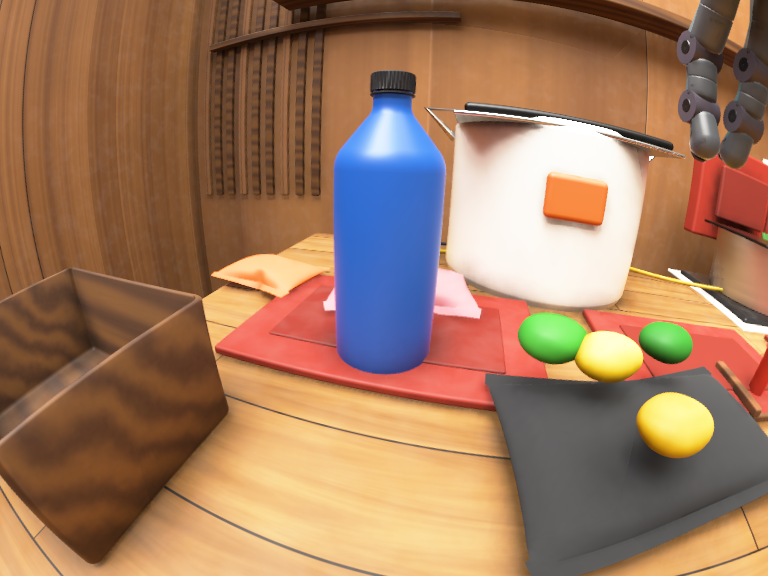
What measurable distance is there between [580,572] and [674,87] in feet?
4.746

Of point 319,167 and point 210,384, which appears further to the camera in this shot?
point 319,167

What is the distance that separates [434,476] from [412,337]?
136 millimetres

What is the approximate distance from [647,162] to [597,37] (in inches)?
31.21

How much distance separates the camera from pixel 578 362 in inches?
9.70

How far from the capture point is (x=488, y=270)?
0.549 m

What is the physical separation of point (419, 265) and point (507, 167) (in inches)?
11.34

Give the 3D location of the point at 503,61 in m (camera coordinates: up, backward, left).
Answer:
(0.767, -0.920, -0.405)

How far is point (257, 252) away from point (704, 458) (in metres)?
1.554

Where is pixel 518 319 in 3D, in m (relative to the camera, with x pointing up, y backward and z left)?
(-0.045, -0.452, -0.190)

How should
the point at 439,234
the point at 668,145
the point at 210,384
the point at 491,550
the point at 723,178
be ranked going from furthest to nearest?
the point at 723,178, the point at 668,145, the point at 439,234, the point at 210,384, the point at 491,550

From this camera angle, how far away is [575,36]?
80.8 centimetres

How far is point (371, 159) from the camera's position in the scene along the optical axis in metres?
0.259

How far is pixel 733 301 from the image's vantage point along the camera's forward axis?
52.5 centimetres

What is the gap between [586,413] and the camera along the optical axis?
23.8 centimetres

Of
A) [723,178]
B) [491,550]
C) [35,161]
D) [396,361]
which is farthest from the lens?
[35,161]

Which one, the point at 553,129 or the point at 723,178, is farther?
the point at 723,178

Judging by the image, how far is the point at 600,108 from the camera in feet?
2.909

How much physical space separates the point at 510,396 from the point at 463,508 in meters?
0.115

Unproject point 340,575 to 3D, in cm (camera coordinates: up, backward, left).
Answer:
(-17.7, -15.5, 2.7)

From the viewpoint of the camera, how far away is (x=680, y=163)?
85.4 cm

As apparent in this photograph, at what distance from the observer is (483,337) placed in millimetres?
400

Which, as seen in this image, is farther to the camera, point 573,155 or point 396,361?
point 573,155
